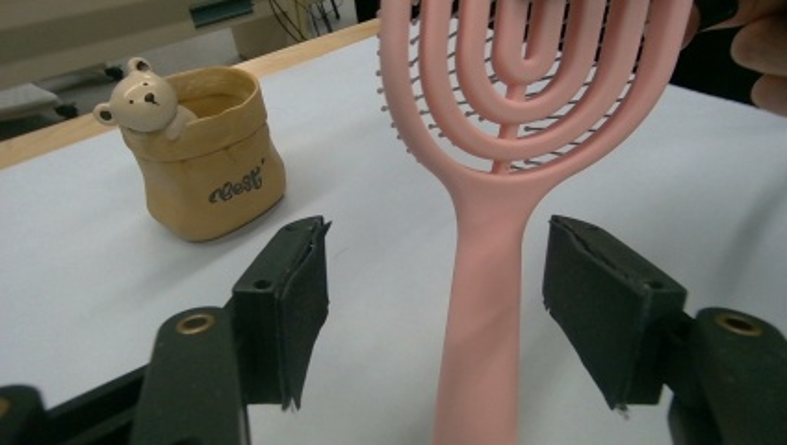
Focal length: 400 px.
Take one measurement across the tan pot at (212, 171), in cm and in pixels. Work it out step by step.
Physical size ≈ 10.0 cm
Edges: (179, 75), (230, 230)
Size in pixels = √((230 - 179)² + (230 - 75)²) = 163 px
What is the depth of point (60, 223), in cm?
26.2
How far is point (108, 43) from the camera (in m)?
1.193
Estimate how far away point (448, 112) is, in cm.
9.6
